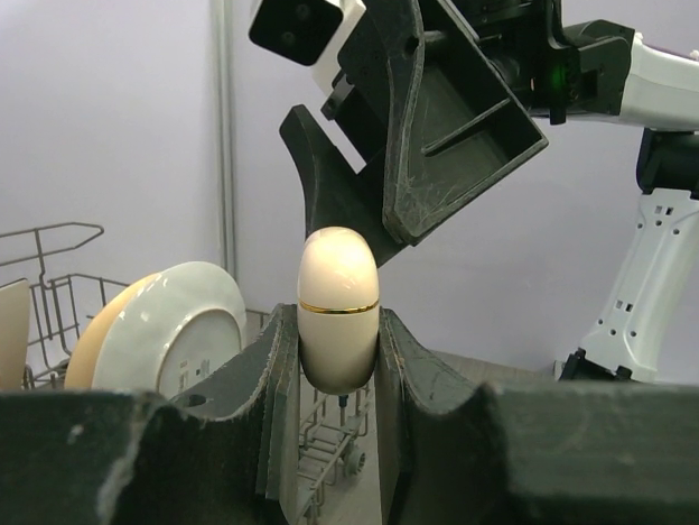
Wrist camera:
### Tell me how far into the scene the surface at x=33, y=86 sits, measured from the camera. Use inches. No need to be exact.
around 24 inches

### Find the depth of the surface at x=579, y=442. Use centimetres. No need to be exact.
around 3 centimetres

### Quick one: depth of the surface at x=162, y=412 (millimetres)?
around 39 millimetres

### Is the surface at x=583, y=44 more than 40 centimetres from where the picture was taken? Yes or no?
no

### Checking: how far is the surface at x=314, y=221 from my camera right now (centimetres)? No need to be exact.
around 21 centimetres

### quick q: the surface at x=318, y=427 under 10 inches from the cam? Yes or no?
no

